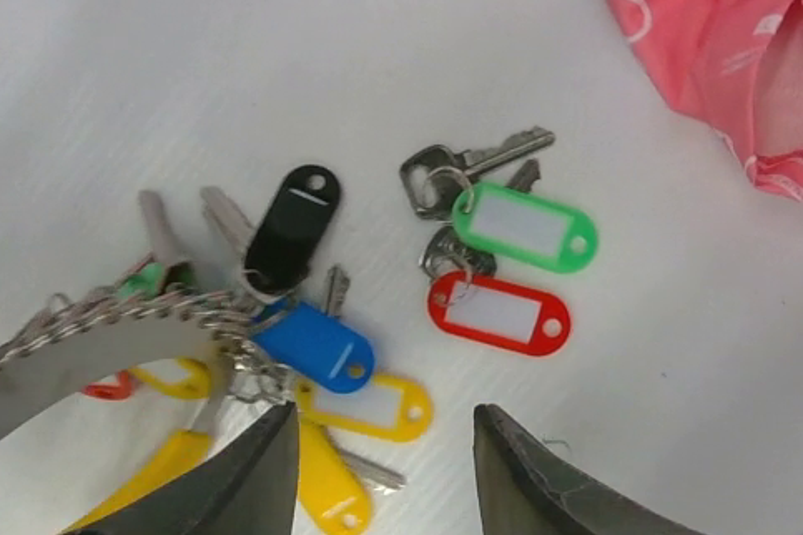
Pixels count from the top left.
If the red-tagged key located at (496, 313) were nudged slightly to the right from the camera's view, would the red-tagged key located at (496, 313) and the blue tag located at (306, 341) end up further apart or closer together?
=> Further apart
Were the wrist camera rolled upside down about its lens axis, would the red-tagged key located at (496, 313) show up to the right or left of the blue tag located at (306, 341)?
=> Left
Is the green-tagged key located at (551, 235) in the direction the gripper goes when it moves left in the camera image?
=> No
